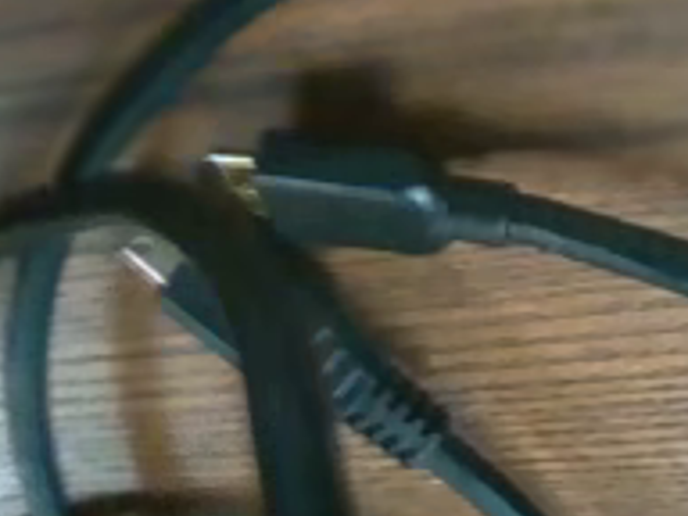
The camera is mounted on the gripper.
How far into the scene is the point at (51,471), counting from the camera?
0.172 m
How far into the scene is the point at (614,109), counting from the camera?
0.135 m
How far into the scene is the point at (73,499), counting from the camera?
0.180 m
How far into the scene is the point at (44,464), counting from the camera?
0.171 m
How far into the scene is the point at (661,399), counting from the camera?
0.147 m
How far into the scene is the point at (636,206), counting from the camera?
0.139 m
